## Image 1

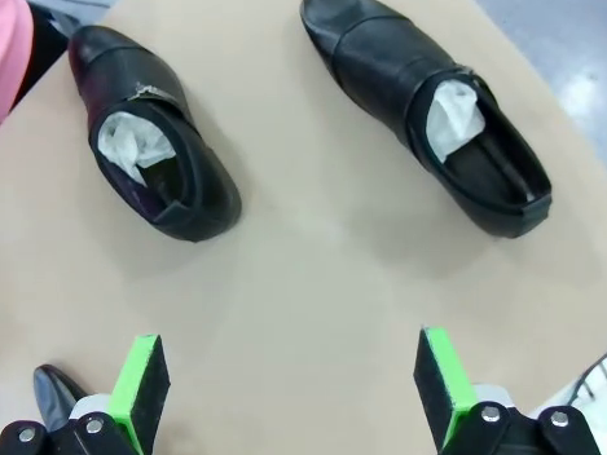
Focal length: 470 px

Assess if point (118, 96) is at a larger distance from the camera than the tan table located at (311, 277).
no
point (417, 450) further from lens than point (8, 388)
no
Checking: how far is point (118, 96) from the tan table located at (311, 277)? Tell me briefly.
Looks like 23.0 centimeters.
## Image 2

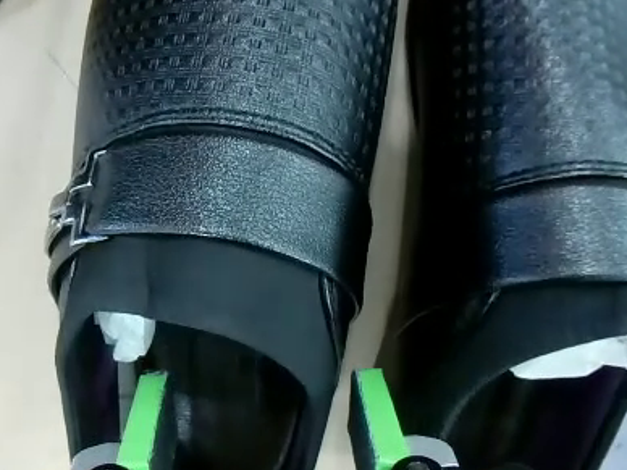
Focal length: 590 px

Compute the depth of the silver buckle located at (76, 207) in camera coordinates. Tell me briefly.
Roughly 12.0 centimeters from the viewpoint.
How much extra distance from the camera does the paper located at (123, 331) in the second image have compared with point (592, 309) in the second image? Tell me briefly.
2.1 centimeters more distance.
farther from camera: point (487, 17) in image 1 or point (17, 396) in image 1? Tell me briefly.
Point (17, 396) in image 1 is the more distant one.
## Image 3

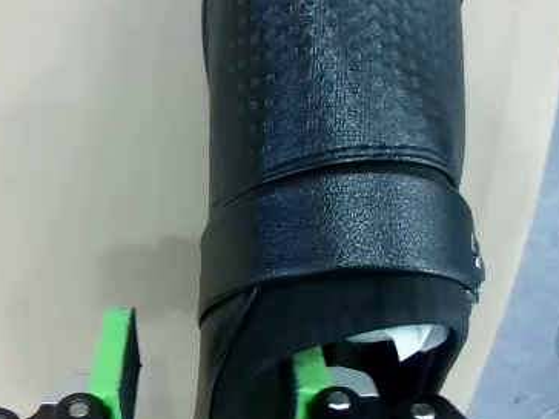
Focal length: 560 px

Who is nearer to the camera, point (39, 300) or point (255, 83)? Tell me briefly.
Closer: point (255, 83)
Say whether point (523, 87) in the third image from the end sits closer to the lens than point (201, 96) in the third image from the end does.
yes
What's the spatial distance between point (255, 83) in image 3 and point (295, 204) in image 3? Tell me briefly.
approx 3.5 centimeters
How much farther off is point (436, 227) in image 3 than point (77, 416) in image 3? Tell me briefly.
Around 2.6 centimeters deeper.
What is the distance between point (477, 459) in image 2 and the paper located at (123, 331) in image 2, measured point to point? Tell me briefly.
I'd say 13.4 centimeters.
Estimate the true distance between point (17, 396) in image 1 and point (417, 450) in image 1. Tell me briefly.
Roughly 47.4 centimeters.
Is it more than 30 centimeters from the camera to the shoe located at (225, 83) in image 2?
no
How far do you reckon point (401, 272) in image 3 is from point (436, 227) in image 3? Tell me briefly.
Best guess: 1.4 centimeters.
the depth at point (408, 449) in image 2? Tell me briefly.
Looks like 10.9 centimeters.
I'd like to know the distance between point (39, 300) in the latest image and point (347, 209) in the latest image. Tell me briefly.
Somewhere around 14.0 centimeters.
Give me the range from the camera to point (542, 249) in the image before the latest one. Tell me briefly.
About 12.2 centimeters.
